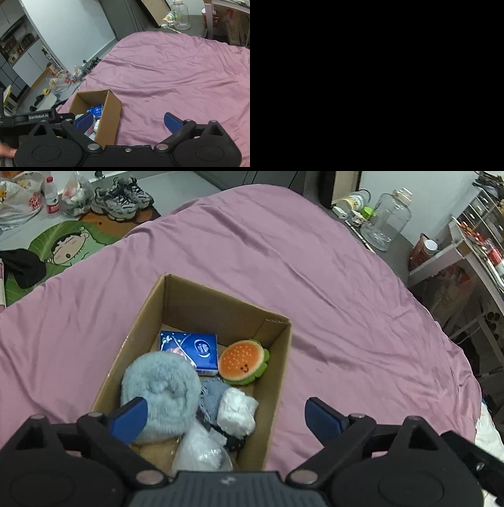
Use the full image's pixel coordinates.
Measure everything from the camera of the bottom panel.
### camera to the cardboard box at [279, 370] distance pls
25.8 cm.

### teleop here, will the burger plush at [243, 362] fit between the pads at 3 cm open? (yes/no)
No.

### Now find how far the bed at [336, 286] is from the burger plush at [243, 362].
About 29.9 cm.

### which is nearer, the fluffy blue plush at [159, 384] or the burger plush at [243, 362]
The fluffy blue plush, I think.

